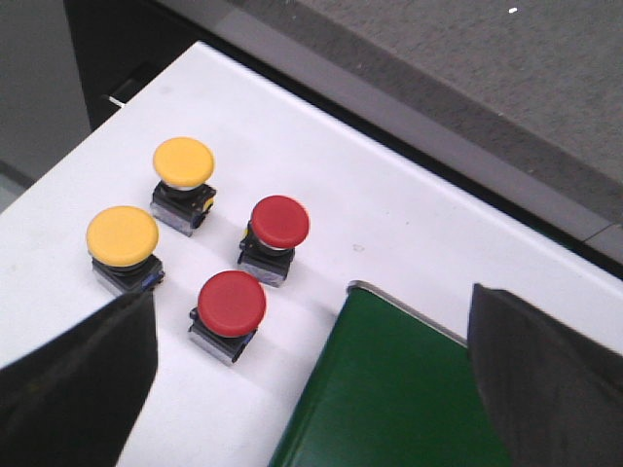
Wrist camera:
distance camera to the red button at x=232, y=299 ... 10.5 in
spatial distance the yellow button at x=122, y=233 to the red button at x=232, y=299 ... 2.8 in
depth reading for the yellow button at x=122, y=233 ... 10.7 in
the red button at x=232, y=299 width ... 1.4 in
